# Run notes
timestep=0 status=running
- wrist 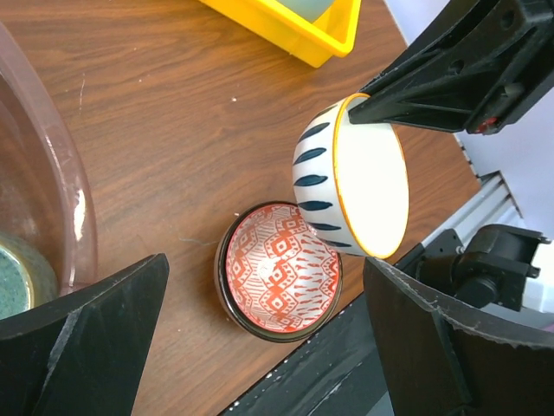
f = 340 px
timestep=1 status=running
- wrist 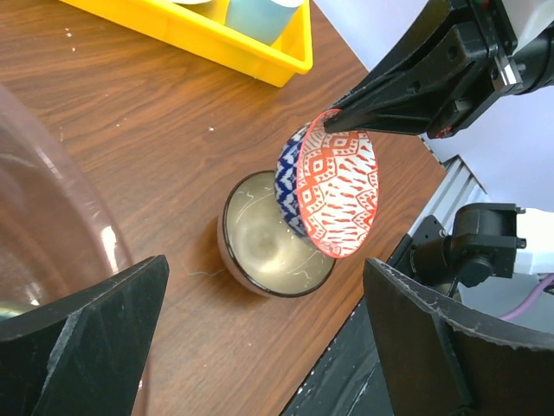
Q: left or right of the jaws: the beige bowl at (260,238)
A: Left
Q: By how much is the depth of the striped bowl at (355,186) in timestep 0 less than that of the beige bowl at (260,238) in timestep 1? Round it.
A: 6 in
